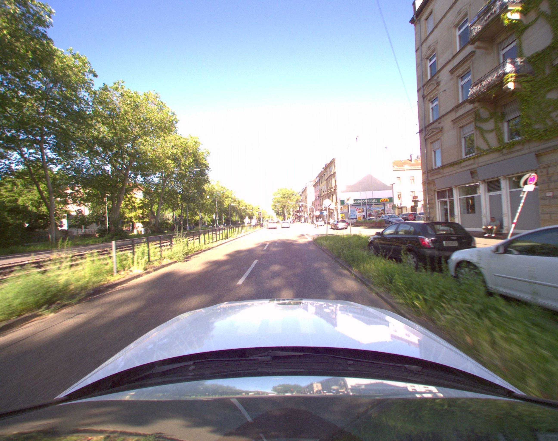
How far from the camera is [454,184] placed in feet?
47.0

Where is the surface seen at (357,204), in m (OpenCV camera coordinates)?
(15.29, -2.95, 43.11)

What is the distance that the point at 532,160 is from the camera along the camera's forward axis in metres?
9.82

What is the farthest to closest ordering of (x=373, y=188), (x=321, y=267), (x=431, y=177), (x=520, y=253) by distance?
(x=373, y=188) > (x=431, y=177) > (x=321, y=267) > (x=520, y=253)

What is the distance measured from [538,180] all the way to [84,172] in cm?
4122

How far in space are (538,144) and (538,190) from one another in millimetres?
2119

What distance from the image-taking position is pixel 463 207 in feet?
47.2

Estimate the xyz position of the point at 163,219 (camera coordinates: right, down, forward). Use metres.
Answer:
(-44.54, -0.02, 77.74)

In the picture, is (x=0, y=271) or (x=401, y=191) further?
(x=401, y=191)

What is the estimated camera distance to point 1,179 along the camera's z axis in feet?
65.1

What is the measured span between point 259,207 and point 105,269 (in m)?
41.0

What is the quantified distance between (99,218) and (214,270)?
74.0 m

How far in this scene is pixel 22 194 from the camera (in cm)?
3643

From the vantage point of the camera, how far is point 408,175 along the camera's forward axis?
48.8m

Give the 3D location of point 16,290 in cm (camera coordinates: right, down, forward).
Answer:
(-414, 109, 324)

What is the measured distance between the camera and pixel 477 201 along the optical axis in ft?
42.9

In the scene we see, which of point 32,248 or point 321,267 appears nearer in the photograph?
point 321,267

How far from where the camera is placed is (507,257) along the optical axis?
137 inches

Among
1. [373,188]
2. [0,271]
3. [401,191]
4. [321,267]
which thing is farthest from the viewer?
[401,191]

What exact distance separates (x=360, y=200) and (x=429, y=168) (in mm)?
27015

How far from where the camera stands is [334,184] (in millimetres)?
45793

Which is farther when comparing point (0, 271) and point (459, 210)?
point (459, 210)

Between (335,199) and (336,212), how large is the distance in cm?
285
